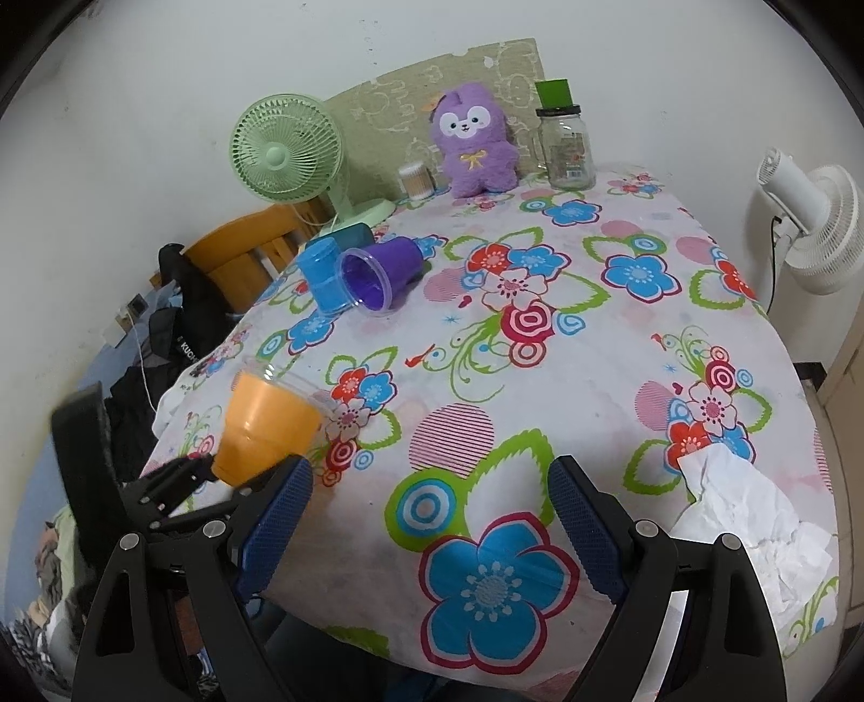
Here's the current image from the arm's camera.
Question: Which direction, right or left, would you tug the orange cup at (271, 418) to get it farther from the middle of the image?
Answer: left

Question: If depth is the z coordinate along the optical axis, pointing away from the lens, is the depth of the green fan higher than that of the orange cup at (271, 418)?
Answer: yes

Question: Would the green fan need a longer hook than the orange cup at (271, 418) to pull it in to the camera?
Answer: yes

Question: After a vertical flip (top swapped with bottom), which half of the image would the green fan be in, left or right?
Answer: left

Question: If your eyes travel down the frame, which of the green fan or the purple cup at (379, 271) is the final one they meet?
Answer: the purple cup

